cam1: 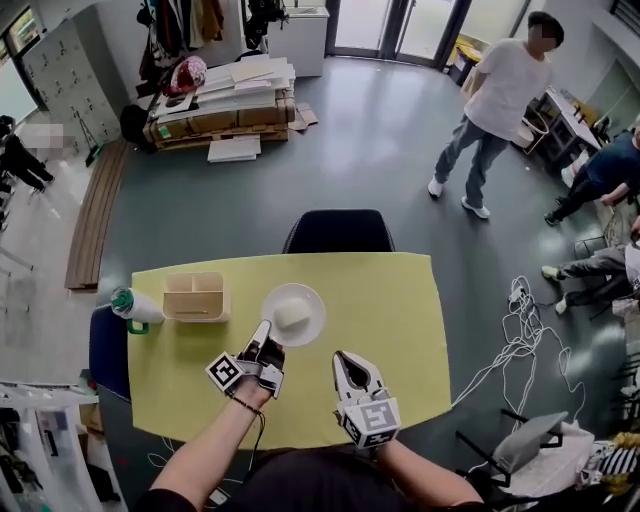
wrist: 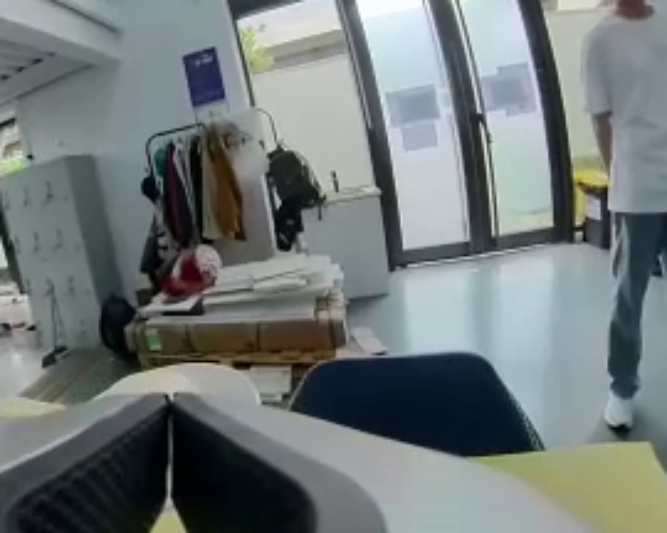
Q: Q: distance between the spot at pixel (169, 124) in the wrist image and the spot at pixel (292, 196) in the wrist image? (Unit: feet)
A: 4.2
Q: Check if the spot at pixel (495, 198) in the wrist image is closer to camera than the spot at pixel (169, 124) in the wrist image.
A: No
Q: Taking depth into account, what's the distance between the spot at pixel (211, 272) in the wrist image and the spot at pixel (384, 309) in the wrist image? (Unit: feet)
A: 4.1
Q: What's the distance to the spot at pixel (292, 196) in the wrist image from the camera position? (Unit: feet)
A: 8.5
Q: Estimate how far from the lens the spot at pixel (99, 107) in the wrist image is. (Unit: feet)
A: 8.8
